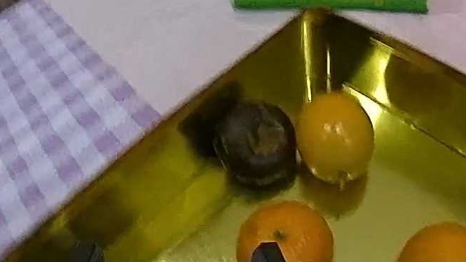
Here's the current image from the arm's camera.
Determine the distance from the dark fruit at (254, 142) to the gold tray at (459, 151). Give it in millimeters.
From the dark fruit at (254, 142) to the gold tray at (459, 151) it is 106 mm.
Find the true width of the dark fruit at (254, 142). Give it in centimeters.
The dark fruit at (254, 142) is approximately 3.6 cm in width.
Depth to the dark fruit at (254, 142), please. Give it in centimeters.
From the lens, the dark fruit at (254, 142) is about 19.0 cm away.
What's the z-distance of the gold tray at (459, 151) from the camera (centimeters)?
In this image, the depth of the gold tray at (459, 151) is roughly 18.3 cm.
